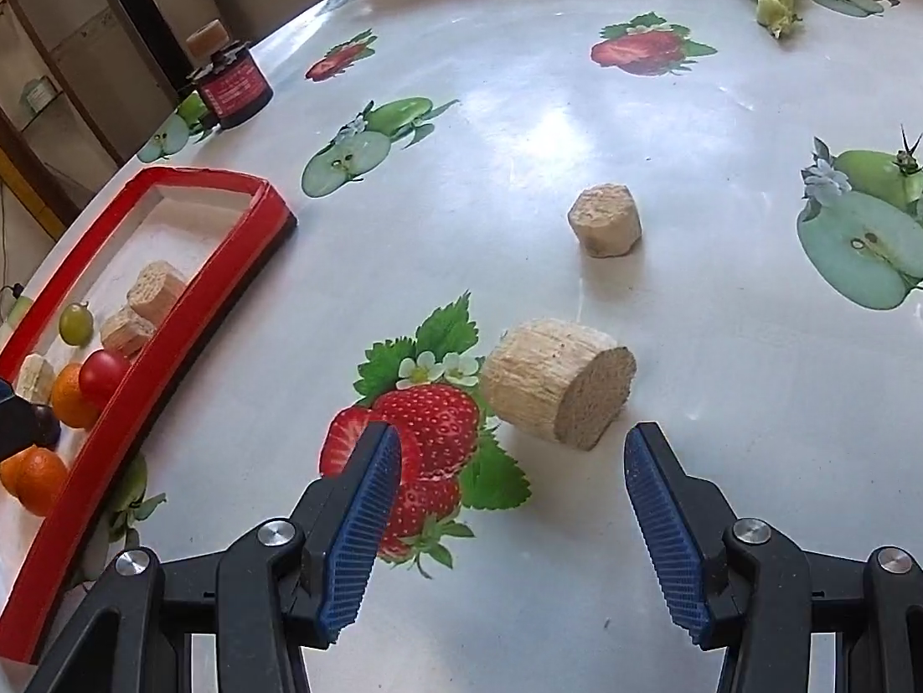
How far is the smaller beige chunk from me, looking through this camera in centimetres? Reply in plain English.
About 17.2 cm from the camera.

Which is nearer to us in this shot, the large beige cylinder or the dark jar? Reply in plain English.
The large beige cylinder sits closer.

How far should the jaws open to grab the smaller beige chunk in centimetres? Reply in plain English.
2.4 cm

